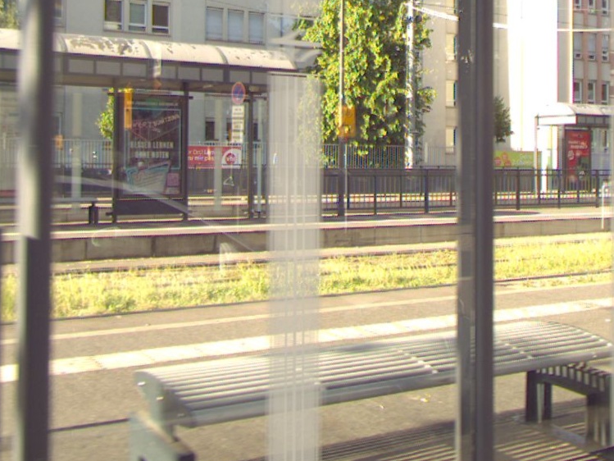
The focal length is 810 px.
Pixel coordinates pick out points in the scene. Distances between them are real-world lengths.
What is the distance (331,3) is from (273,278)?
3616cm

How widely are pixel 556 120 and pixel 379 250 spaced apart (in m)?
13.9

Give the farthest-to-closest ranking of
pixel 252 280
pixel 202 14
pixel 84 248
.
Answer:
pixel 202 14
pixel 84 248
pixel 252 280

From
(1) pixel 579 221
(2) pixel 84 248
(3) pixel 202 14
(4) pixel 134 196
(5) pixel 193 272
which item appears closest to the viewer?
(5) pixel 193 272

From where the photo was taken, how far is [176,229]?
12.1 meters

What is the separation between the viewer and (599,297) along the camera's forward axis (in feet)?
21.0

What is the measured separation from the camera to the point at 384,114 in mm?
42729

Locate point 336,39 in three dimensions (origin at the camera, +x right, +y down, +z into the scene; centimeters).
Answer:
(159, -1004, 4355)

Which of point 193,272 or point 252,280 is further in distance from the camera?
point 193,272

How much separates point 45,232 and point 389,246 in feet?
17.2

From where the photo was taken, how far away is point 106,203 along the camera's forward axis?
1462 cm

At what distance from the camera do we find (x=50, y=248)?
11234 millimetres

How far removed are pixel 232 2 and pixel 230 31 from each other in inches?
66.0

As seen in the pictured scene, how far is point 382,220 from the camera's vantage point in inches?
558

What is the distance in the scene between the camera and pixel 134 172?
1480 cm

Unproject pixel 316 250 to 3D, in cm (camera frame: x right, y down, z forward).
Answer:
(14, 28, 1266)

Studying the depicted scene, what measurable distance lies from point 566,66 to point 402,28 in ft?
60.5

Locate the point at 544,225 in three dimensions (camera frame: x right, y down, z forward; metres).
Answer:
(4.74, -0.10, 16.31)

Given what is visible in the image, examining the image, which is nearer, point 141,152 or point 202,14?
point 141,152

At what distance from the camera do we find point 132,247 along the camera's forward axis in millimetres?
11765

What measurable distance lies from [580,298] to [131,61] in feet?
28.4

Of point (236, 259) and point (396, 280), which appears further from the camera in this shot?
point (236, 259)

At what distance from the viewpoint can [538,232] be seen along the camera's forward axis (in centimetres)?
1499
